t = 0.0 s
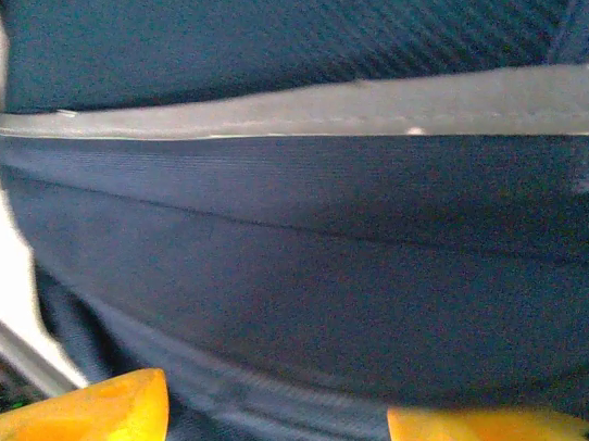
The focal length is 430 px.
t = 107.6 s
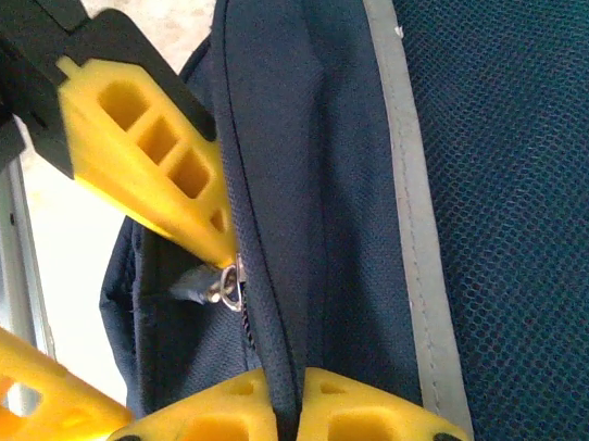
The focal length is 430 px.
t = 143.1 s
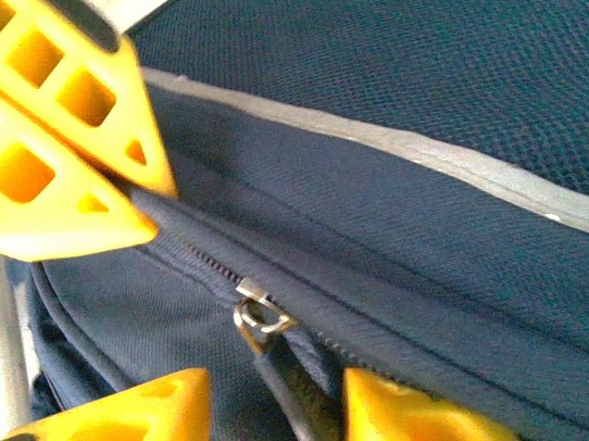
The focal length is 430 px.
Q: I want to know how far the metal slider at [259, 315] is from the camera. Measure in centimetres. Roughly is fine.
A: Approximately 9 cm.
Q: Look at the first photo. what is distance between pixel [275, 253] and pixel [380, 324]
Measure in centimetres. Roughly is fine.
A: Approximately 3 cm.
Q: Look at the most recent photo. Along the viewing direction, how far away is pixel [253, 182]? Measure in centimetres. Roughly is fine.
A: Approximately 12 cm.
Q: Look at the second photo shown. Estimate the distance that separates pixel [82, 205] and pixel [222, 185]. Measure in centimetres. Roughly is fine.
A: Approximately 26 cm.
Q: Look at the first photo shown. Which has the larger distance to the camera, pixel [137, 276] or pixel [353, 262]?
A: Pixel [137, 276].
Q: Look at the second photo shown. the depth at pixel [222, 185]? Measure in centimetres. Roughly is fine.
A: Approximately 11 cm.
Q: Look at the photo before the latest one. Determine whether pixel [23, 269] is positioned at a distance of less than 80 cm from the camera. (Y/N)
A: Y.
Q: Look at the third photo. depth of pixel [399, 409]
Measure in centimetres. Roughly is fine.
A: Approximately 7 cm.
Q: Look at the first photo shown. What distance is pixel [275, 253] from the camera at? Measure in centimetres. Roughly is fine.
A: Approximately 10 cm.
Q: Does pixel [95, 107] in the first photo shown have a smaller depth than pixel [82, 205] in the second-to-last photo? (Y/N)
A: Y.
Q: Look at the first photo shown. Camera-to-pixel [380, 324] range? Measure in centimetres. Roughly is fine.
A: Approximately 9 cm.
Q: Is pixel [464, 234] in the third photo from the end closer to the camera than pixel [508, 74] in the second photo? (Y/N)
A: Y.
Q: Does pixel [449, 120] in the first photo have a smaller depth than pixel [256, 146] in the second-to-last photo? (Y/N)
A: Y.
